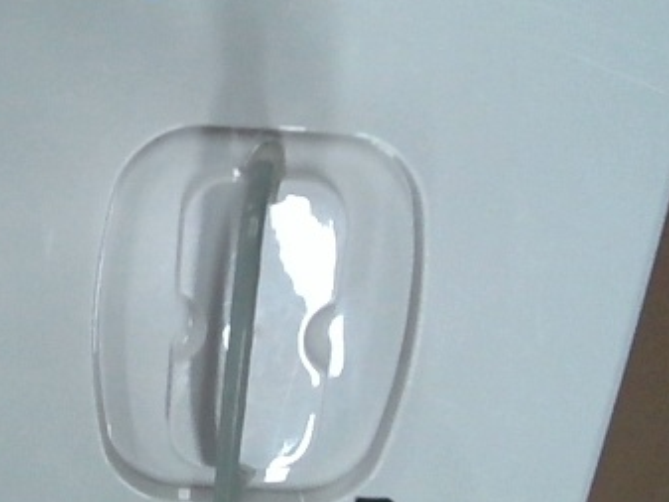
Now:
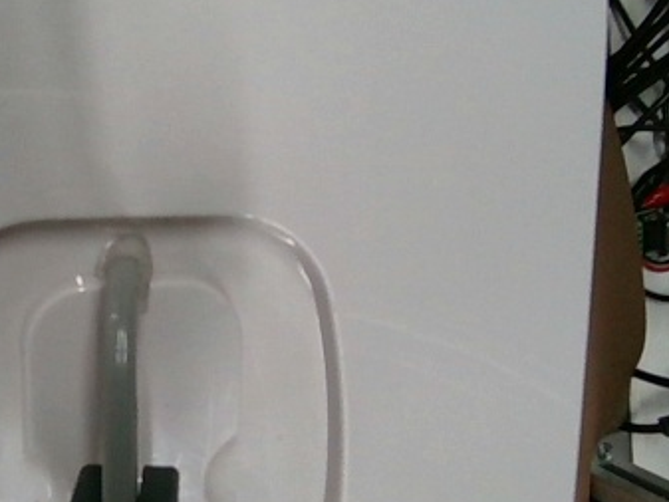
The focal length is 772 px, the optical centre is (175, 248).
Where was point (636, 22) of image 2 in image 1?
out of view
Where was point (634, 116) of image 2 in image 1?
out of view
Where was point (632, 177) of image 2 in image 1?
out of view
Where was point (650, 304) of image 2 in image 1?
out of view
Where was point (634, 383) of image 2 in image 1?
out of view
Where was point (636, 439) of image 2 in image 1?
out of view
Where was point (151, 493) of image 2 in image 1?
on the gripper
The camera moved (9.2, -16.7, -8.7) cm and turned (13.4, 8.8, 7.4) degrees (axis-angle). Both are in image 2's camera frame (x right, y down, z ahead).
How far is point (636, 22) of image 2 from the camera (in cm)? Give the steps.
Same point in image 1: out of view, so can't triangulate
Depth: about 52.0 cm
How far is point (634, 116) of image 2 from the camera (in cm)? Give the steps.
Same point in image 1: out of view, so can't triangulate
Depth: about 52.4 cm
